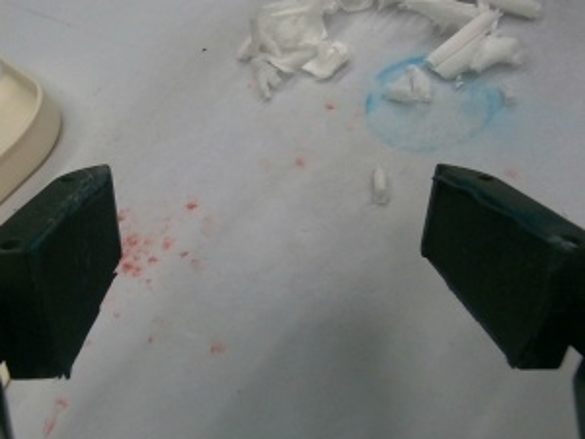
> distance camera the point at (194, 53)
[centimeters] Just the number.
21.6
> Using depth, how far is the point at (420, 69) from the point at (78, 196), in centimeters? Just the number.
14.2
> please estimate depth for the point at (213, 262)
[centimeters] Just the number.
15.1
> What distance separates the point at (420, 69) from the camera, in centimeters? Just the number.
17.5
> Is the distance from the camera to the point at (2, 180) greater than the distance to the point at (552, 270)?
yep
